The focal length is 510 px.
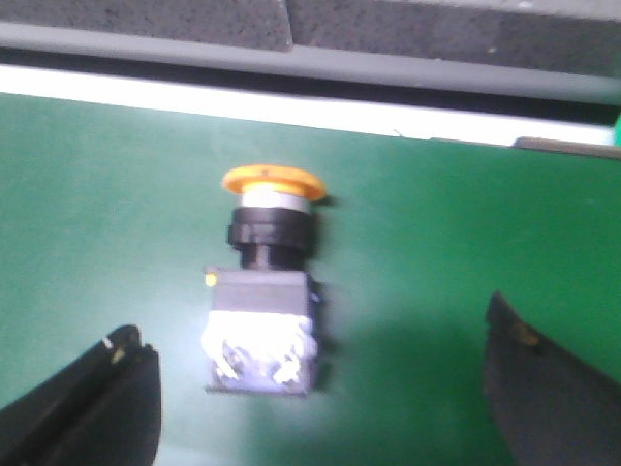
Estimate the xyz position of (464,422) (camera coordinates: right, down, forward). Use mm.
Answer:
(54, 66, 182)

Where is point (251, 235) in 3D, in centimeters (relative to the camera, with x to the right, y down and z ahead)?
(-2.0, 0.1, 17.4)

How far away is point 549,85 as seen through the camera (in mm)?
250

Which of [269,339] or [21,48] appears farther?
[21,48]

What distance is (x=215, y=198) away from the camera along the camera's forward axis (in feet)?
0.686

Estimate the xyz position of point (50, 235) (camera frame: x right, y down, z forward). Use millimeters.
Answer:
(-107, 1, 210)

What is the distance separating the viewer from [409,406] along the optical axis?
18.4cm

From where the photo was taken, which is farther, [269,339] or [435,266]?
[435,266]

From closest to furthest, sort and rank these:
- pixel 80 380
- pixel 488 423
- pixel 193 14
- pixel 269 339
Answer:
pixel 80 380
pixel 269 339
pixel 488 423
pixel 193 14

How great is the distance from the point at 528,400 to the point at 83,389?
0.079 m

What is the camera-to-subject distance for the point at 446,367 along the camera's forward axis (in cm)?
18.7

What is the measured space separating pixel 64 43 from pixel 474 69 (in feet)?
0.705

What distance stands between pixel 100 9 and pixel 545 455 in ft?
0.831

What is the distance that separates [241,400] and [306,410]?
24 millimetres

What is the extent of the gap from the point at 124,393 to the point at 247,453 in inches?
3.81

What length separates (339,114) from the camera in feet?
0.926

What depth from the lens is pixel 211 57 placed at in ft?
0.874

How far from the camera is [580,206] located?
201mm

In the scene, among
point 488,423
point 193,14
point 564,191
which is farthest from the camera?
point 193,14

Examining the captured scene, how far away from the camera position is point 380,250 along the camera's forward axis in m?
0.200

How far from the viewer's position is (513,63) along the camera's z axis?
235mm

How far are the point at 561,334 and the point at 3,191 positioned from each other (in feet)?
0.752

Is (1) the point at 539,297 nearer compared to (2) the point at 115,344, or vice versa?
(2) the point at 115,344
